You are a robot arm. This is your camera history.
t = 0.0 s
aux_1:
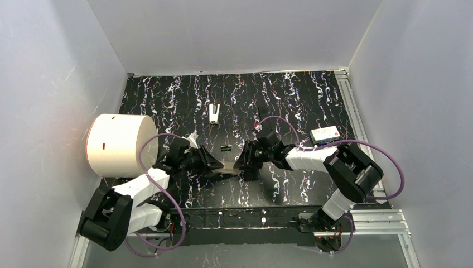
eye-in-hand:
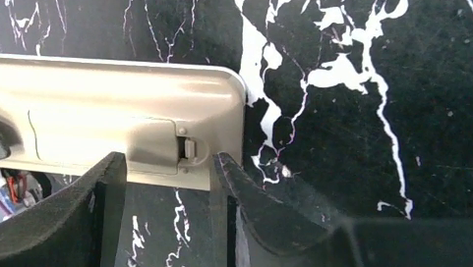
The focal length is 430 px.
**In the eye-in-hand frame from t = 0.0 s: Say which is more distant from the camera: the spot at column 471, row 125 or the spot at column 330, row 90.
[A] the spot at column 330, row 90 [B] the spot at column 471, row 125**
[A] the spot at column 330, row 90

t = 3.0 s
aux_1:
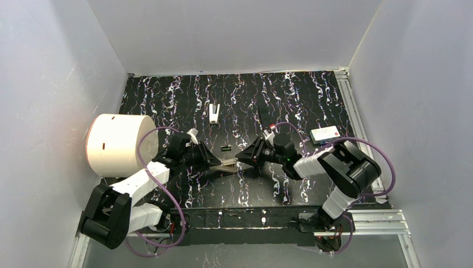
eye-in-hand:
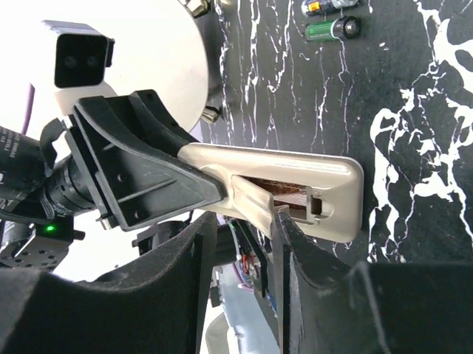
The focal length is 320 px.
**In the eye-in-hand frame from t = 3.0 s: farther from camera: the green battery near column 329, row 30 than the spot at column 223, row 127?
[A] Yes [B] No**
[B] No

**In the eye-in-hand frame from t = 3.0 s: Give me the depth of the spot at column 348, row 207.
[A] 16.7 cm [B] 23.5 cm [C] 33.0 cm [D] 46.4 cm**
[A] 16.7 cm

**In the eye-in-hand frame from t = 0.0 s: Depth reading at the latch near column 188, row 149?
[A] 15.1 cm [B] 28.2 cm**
[A] 15.1 cm

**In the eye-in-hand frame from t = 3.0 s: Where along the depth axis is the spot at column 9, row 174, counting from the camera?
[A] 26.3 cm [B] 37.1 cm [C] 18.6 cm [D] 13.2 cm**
[A] 26.3 cm

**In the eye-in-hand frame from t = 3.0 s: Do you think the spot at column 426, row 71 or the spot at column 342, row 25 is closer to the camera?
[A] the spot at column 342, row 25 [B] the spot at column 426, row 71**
[B] the spot at column 426, row 71

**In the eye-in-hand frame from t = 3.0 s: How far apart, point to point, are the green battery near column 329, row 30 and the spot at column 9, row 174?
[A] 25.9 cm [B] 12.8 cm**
[A] 25.9 cm

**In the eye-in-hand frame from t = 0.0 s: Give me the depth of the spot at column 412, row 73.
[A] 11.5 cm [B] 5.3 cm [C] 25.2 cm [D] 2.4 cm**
[A] 11.5 cm

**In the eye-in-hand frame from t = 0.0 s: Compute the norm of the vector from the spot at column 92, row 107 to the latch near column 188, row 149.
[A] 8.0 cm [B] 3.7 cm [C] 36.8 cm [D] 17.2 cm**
[B] 3.7 cm

